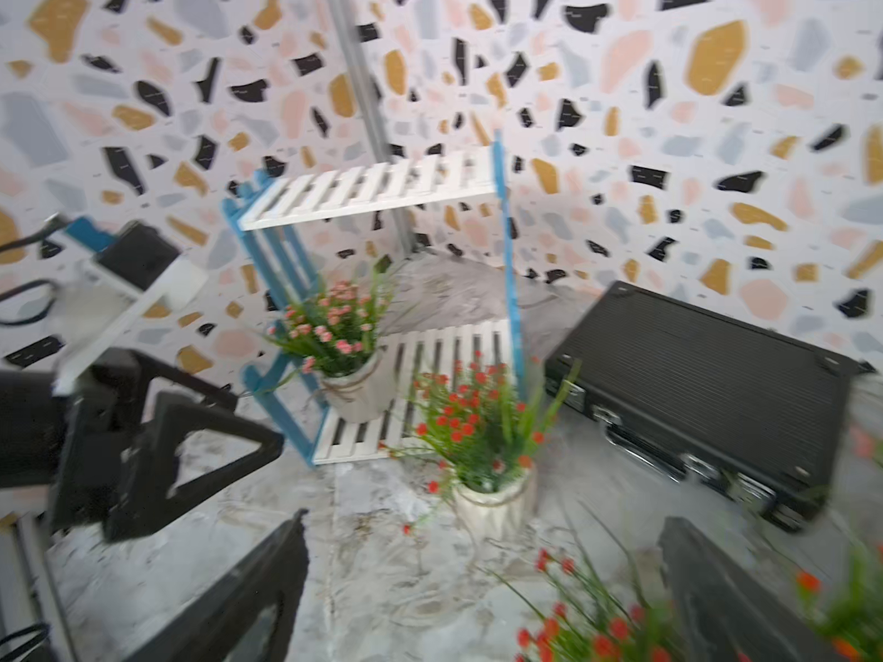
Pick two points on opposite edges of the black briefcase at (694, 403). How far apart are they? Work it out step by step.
True size ~ 21.3 cm
Edges: (669, 475), (726, 317)
Size in the image = sqrt((726 - 669)**2 + (475 - 317)**2) = 168 px
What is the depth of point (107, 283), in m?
0.206
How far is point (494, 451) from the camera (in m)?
0.330
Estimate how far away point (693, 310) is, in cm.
51.2
